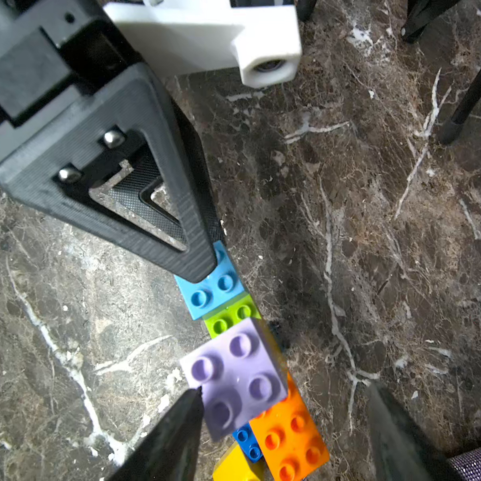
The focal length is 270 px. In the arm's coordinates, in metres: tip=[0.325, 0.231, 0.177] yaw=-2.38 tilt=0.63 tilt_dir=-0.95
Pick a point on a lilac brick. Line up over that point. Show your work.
Lilac brick: pixel (235, 369)
Where the gripper would land: (279, 389)
Error right in the image ≈ -0.017 m
Error up in the image ≈ 0.007 m
Image right, in the arm's axes = (cos(yaw), sin(yaw)) = (cos(-2.38), sin(-2.38)) = (-0.724, -0.690)
Image up, in the arm's axes = (-sin(yaw), cos(yaw)) = (0.690, -0.724)
Move = error right × image right + error up × image up = -0.017 × (-0.724, -0.690) + 0.007 × (0.690, -0.724) = (0.017, 0.007) m
Target = tip + move = (0.325, 0.231) + (0.017, 0.007) = (0.342, 0.238) m
Length of the move = √(0.017² + 0.007²) = 0.018 m
Lined up before the move (within 0.02 m)? 0.018 < 0.02, so yes
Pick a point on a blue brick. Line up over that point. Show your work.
Blue brick: pixel (205, 294)
Where the gripper would land: (279, 389)
Error right in the image ≈ -0.035 m
Error up in the image ≈ 0.034 m
Image right, in the arm's axes = (cos(yaw), sin(yaw)) = (cos(-2.38), sin(-2.38)) = (-0.724, -0.690)
Image up, in the arm's axes = (-sin(yaw), cos(yaw)) = (0.690, -0.724)
Move = error right × image right + error up × image up = -0.035 × (-0.724, -0.690) + 0.034 × (0.690, -0.724) = (0.049, 0.000) m
Target = tip + move = (0.325, 0.231) + (0.049, 0.000) = (0.374, 0.231) m
Length of the move = √(0.049² + 0.000²) = 0.049 m
Lined up before the move (within 0.02 m)? 0.049 ≥ 0.02, so no
